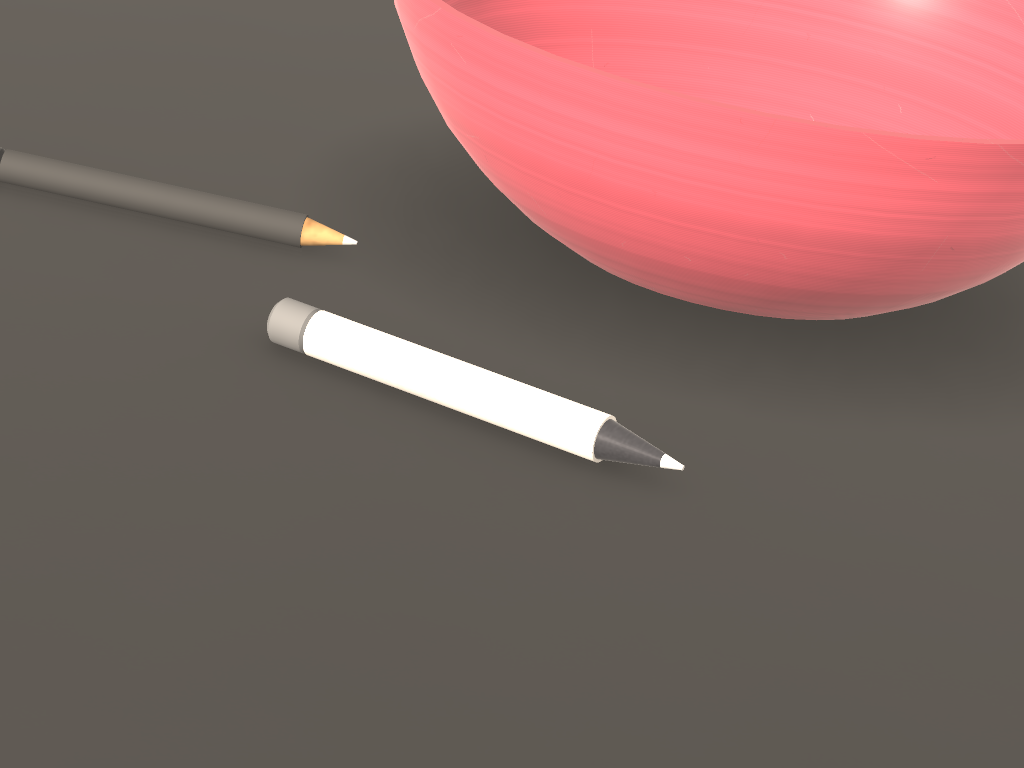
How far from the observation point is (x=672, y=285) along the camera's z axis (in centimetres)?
75.5

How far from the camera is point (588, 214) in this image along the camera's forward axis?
739mm

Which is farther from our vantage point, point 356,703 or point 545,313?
point 545,313

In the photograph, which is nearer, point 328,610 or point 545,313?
point 328,610

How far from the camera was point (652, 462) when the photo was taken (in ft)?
2.174

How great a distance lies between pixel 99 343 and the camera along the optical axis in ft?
2.242

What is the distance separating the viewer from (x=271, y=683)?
55.7 centimetres

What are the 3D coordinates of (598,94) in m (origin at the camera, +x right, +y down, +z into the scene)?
(0.018, -0.059, 0.710)

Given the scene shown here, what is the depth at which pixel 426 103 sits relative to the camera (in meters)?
0.876

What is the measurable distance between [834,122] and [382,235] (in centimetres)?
13.9

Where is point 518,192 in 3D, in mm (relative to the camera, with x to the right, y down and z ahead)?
(1, -42, 757)

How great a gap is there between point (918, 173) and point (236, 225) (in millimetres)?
150

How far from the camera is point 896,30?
0.859 m

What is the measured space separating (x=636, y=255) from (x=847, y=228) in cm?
5.0

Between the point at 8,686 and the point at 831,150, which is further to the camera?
the point at 831,150

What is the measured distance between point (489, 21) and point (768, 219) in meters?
0.137

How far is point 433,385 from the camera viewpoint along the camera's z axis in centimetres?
67.9
